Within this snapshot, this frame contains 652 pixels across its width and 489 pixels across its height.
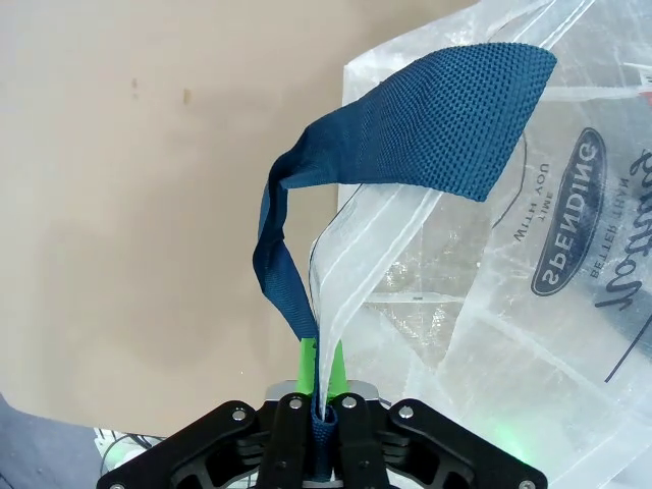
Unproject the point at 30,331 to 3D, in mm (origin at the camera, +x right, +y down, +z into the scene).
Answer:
(-383, 86, 348)

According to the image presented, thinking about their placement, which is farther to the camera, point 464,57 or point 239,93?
point 239,93

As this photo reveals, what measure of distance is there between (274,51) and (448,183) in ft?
1.005

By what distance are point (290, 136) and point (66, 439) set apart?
2174 mm

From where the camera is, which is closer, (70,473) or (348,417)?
(348,417)

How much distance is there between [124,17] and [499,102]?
387mm

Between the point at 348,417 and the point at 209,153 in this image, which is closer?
the point at 348,417

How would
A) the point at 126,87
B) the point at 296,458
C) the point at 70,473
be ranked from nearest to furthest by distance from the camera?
the point at 296,458 < the point at 126,87 < the point at 70,473

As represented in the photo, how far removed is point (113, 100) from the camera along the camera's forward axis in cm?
30.0

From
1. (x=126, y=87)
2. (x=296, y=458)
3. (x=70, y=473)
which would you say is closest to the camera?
(x=296, y=458)

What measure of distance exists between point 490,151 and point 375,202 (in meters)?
0.040

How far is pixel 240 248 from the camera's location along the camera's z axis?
368 millimetres

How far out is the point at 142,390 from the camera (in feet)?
1.306

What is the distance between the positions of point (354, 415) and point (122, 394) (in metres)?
0.426

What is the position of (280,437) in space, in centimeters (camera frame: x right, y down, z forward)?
(-1.3, 4.2, 8.2)

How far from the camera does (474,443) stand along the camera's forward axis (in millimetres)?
80

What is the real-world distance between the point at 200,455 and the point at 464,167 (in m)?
0.094

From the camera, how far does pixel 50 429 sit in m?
1.482

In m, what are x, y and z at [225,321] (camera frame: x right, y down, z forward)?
(-0.118, 0.063, 0.389)

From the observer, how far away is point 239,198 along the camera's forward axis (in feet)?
1.157

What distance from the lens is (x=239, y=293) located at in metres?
0.382

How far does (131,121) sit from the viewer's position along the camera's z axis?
1.021 feet

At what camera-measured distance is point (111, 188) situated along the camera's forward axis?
12.88 inches
